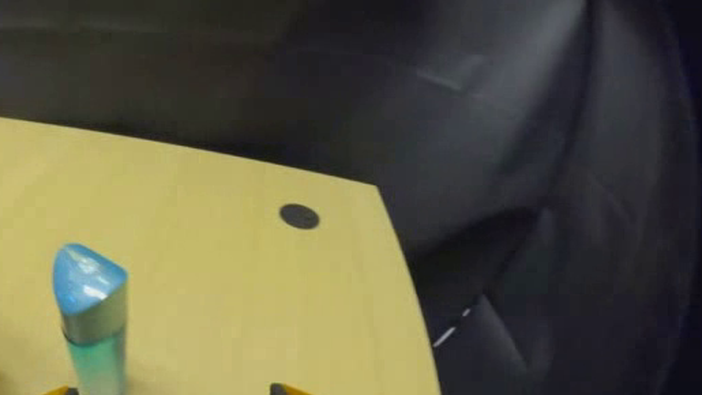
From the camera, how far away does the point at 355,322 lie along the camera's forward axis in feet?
1.39

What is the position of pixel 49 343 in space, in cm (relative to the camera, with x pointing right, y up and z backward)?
(-23.7, -14.3, -27.0)

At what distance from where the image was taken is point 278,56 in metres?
0.61

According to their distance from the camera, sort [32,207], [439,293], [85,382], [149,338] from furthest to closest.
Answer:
[439,293] → [32,207] → [149,338] → [85,382]

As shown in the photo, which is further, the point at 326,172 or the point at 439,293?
the point at 439,293

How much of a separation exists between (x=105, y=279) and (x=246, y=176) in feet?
1.55

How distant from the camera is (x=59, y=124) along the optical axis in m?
0.63

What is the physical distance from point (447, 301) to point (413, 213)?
0.33 m

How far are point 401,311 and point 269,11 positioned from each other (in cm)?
48.1

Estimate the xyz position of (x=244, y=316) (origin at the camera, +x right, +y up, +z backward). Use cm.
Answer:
(-9.5, -12.8, -38.1)

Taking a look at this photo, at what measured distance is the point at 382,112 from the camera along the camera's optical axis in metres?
0.69

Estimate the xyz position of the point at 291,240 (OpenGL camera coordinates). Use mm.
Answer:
(-72, -59, -515)

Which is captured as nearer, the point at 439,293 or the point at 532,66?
the point at 532,66

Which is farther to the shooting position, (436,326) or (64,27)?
(436,326)

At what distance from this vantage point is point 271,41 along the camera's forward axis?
23.30 inches

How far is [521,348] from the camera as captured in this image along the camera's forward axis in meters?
0.90

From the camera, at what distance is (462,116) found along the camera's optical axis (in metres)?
0.71

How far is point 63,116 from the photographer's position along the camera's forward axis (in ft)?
2.03

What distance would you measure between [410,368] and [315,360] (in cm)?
9.9

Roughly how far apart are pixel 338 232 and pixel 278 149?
0.22 metres

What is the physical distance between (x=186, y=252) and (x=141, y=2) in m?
0.43

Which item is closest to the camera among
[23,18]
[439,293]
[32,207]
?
[32,207]

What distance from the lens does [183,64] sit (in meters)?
0.59
